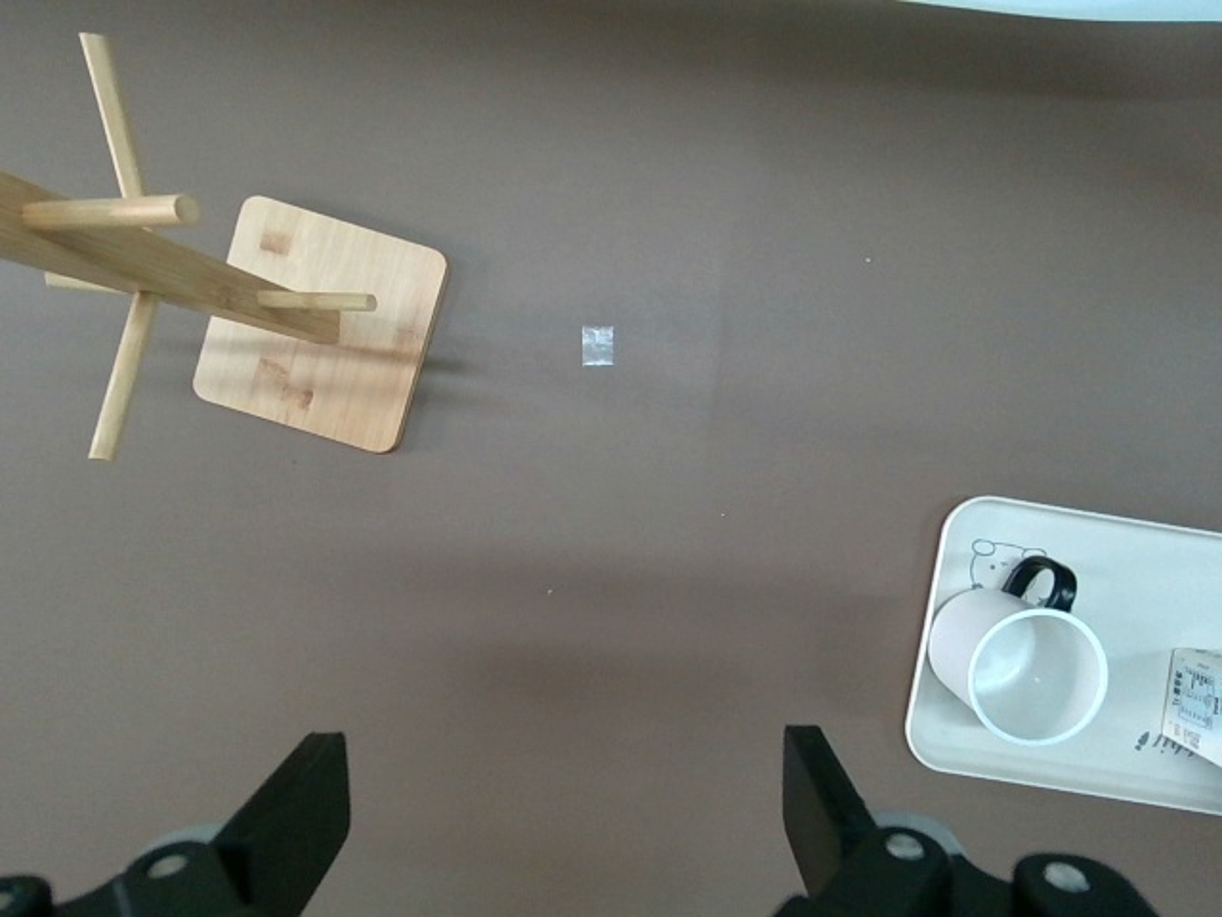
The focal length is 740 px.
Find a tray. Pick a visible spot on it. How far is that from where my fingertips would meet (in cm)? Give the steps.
Where the fingertips would meet: pixel (570, 746), depth: about 16.4 cm
Tray: pixel (1148, 574), depth: about 57.5 cm
Ahead = object depth - fingertip depth = 57.5 - 16.4 = 41.1 cm
Right of the fingertips: about 42.7 cm
Down from the fingertips: about 2.2 cm
Straight-line distance = sqrt(ahead^2 + right^2 + down^2) = sqrt(41.1^2 + 42.7^2 + 2.2^2) = 59.3 cm
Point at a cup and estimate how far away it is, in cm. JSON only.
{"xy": [1024, 663], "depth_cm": 58.0}
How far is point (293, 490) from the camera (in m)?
0.574
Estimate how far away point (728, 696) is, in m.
0.582
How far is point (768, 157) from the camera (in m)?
0.559
